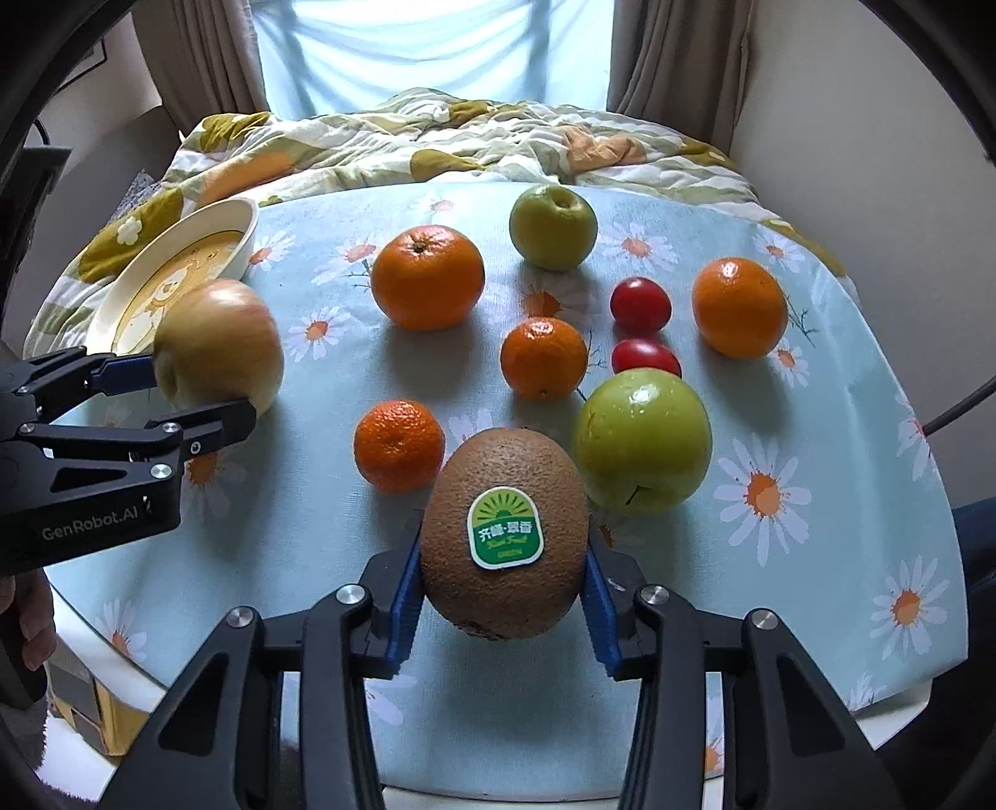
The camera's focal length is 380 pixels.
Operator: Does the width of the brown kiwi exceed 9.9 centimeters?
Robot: No.
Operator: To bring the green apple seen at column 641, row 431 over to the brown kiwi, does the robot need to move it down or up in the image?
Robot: down
